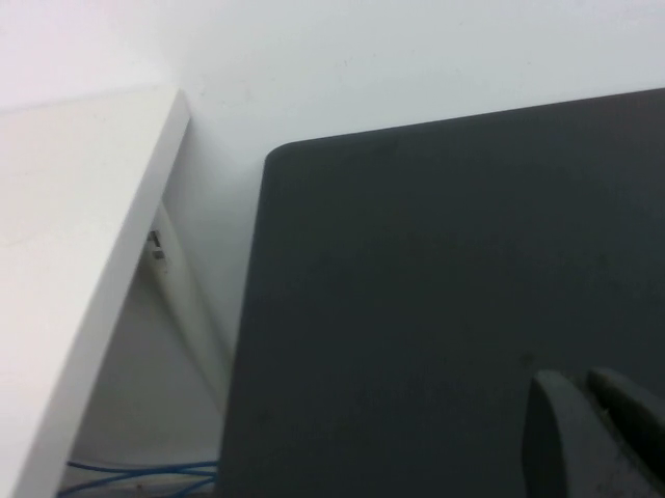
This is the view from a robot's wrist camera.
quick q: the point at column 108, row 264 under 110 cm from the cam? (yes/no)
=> Yes
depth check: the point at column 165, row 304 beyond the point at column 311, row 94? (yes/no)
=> Yes
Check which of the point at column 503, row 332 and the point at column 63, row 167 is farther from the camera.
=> The point at column 63, row 167
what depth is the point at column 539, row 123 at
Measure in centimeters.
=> ~57 cm
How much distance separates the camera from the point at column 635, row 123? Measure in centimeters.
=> ~55 cm
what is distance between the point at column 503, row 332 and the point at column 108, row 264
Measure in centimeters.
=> ~27 cm
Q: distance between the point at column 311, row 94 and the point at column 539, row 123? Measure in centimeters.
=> ~21 cm
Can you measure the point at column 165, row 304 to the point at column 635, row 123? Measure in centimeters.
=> ~50 cm
